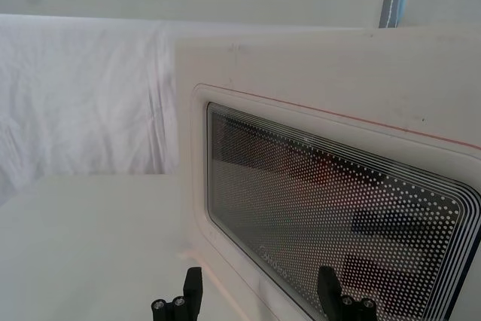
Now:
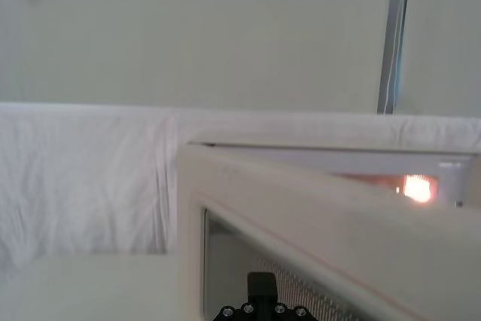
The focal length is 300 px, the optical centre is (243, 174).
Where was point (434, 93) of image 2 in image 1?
[440, 9]
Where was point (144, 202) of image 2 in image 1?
[139, 124]
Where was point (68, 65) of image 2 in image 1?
out of view
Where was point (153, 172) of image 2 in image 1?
[146, 92]
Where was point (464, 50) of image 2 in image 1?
out of view
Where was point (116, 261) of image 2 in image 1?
[116, 180]
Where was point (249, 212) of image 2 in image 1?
[257, 90]
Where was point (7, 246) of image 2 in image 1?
[5, 170]
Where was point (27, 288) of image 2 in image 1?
[32, 202]
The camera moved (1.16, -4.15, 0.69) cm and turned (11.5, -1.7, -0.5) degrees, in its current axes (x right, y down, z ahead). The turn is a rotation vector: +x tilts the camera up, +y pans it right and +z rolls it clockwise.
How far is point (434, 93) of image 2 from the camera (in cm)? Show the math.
In image 1: (440, 9)
Lens distortion: small
Without the rotation = (440, 9) rotated by (-11.5, 1.7, 0.5) degrees = (437, 80)
Disparity in y = 80 - 93 = -13 px
Pixels from centre = 80 - 174 = -94 px
Depth = (focal length * move down - pixels from centre * move ahead) / disparity = (300 * (-4.15) - (-94) * 0.69) / (-13) = (-1245 - (-64.86)) / (-13) = -1180.14 / (-13) = 90.8 cm
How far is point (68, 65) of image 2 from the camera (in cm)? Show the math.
In image 1: out of view, so can't triangulate
Estimated depth: about 80.0 cm
